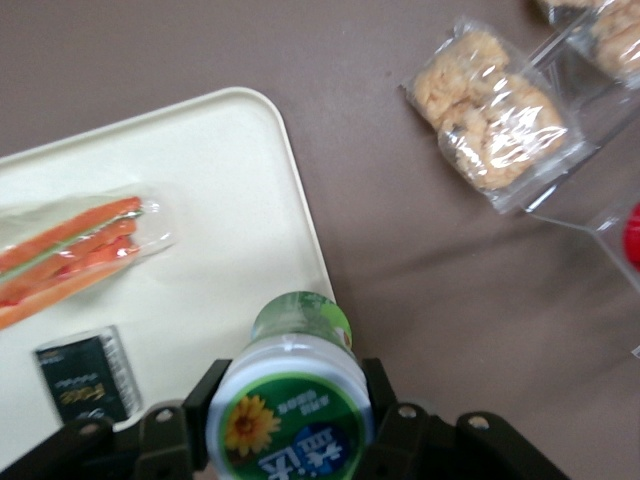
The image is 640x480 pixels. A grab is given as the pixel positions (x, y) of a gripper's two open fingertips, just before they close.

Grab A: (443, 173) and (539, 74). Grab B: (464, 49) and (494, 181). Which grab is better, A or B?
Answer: A

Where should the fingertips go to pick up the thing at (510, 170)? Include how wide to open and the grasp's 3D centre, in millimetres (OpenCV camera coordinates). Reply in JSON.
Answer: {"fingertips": [[430, 156], [536, 68]], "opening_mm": 90, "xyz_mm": [107, -86, 258]}

